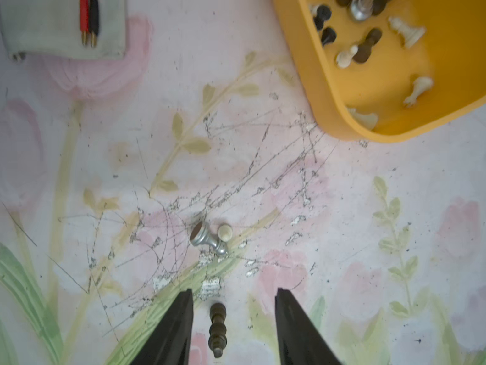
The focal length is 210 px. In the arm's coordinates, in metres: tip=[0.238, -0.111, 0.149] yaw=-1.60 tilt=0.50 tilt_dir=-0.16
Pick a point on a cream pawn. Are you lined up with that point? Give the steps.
Cream pawn: pixel (224, 232)
Where the gripper would land: (226, 237)
Offset right in the picture ≈ -0.002 m
Offset up in the picture ≈ 0.005 m
Picture right, in the arm's axes = (cos(yaw), sin(yaw)) = (cos(-1.60), sin(-1.60)) = (-0.029, -1.000)
Picture up, in the arm's axes = (-sin(yaw), cos(yaw)) = (1.000, -0.029)
Move = offset right · picture right + offset up · picture up = -0.002 · (-0.029, -1.000) + 0.005 · (1.000, -0.029) = (0.005, 0.002) m
Goal = tip + move = (0.238, -0.111) + (0.005, 0.002) = (0.243, -0.109) m
Length of the move = √(0.005² + 0.002²) = 0.005 m
Lined up (within 0.02 m)? 0.005 < 0.02, so yes
